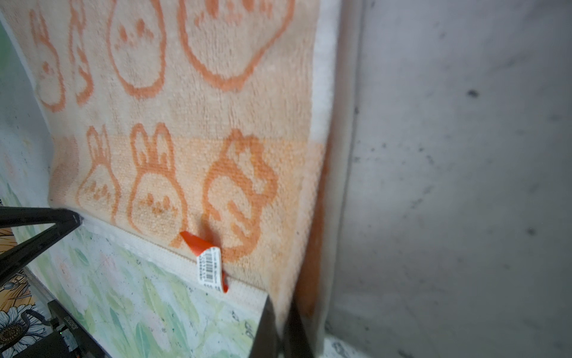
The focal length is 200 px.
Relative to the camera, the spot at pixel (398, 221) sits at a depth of 7 cm.
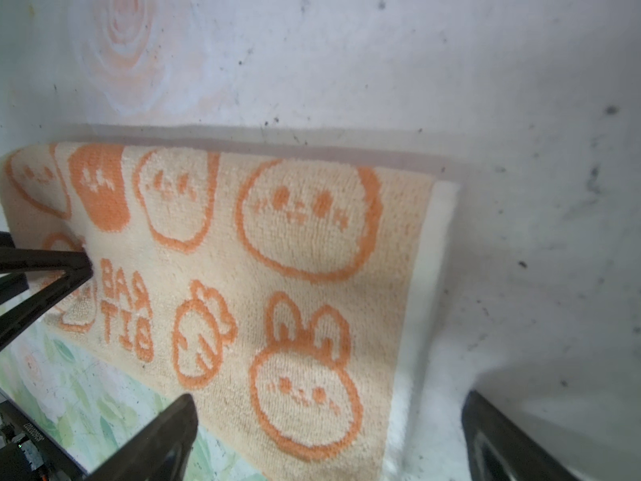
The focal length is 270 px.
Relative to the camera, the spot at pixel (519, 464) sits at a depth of 6 cm.
